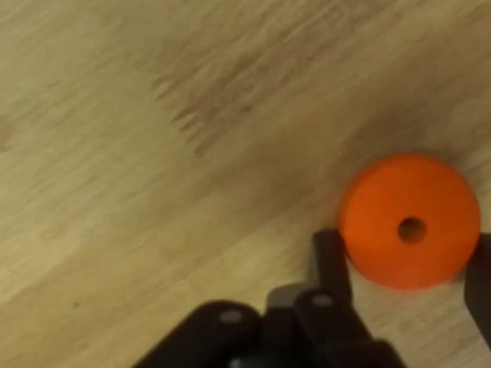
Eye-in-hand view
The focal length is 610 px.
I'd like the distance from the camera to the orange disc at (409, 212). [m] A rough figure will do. That's 0.15 m.
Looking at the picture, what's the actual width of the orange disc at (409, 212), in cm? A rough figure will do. The orange disc at (409, 212): about 4 cm.
